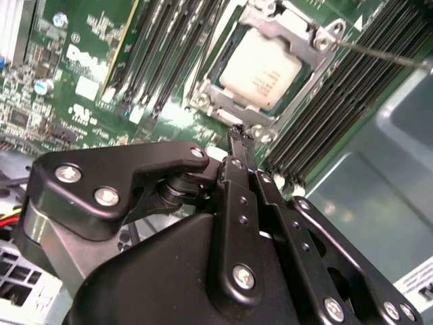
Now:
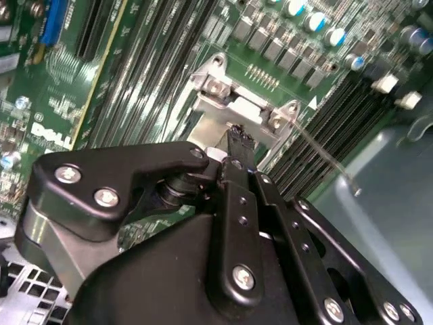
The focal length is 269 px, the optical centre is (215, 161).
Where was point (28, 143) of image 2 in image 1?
[62, 68]
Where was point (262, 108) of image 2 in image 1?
[308, 24]
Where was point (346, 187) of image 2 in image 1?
[387, 118]
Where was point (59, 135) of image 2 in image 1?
[95, 59]
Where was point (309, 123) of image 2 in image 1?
[354, 46]
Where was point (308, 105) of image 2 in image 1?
[354, 25]
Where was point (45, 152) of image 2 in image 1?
[79, 79]
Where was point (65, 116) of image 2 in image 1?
[102, 37]
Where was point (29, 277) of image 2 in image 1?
hidden
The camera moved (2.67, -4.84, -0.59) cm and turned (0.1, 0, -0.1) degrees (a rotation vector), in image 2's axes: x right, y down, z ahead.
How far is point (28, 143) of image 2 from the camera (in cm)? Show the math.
Same point in image 1: (62, 68)
Lens distortion: small
Corrected for the turn = (62, 68) rotated by (-0.1, 0, 0.1) degrees = (62, 68)
Shift in y = 68 - 143 = -75 px
Pixels from centre = 68 - 161 = -93 px
Depth = (focal length * move down - pixels from centre * move ahead) / shift = (269 * (-4.84) - (-93) * (-0.59)) / (-75) = (-1301.96 - 54.87) / (-75) = -1356.83 / (-75) = 18.1 cm
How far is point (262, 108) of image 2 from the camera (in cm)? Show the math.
Same point in image 1: (308, 24)
Lens distortion: small
Corrected for the turn = (308, 24) rotated by (-0.1, 0, 0.1) degrees = (308, 25)
Shift in y = 25 - 108 = -83 px
Pixels from centre = 25 - 161 = -136 px
Depth = (focal length * move down - pixels from centre * move ahead) / shift = (269 * (-4.84) - (-136) * (-0.59)) / (-83) = (-1301.96 - 80.24) / (-83) = -1382.2 / (-83) = 16.7 cm
